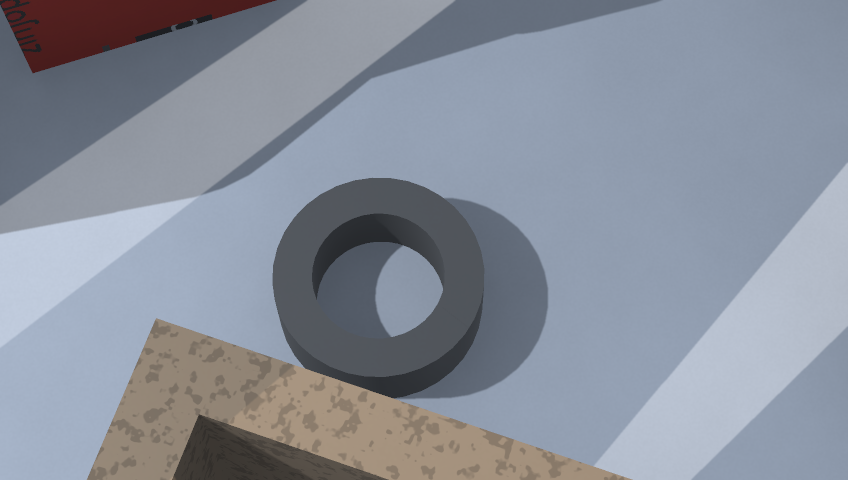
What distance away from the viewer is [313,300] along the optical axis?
41.9cm

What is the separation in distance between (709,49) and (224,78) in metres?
0.128

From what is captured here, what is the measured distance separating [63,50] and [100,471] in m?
0.183

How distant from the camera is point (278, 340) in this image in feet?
1.429

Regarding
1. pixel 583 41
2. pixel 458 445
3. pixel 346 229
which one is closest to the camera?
pixel 458 445

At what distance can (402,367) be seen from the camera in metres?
0.413

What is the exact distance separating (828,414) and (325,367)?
0.405 ft

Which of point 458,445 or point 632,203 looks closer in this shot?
point 458,445

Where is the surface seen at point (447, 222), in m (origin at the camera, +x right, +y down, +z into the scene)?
(0.006, -0.004, 0.426)

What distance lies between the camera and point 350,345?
41.5 centimetres

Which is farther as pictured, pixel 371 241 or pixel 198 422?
pixel 371 241

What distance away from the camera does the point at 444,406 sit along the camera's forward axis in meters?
0.429

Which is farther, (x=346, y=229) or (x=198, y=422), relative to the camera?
(x=346, y=229)

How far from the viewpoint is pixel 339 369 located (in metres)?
0.413

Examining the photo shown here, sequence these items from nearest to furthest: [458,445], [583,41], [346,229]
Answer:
[458,445], [346,229], [583,41]

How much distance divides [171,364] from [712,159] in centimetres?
19.2

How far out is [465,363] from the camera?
43.3 cm

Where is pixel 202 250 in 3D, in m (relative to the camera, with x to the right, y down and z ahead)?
(-0.056, 0.003, 0.444)

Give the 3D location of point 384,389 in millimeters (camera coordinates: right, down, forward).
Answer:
(-10, 36, 422)

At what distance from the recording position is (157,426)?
30.4 cm

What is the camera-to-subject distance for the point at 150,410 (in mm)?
305

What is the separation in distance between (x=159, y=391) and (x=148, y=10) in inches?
6.74

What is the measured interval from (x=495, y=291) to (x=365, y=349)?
0.140 feet
